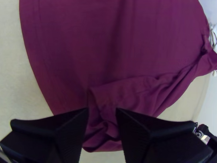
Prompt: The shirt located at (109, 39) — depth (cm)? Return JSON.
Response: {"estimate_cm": 11.3}

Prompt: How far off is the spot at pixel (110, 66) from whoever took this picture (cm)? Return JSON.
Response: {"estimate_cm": 12.1}

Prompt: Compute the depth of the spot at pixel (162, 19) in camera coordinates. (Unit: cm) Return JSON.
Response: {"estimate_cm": 13.8}

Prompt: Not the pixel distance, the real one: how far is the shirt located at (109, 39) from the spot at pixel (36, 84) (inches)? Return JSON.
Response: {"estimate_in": 3.8}

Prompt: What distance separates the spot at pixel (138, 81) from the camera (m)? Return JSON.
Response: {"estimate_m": 0.138}

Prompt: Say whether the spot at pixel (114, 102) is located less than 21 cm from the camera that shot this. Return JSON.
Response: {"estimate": true}

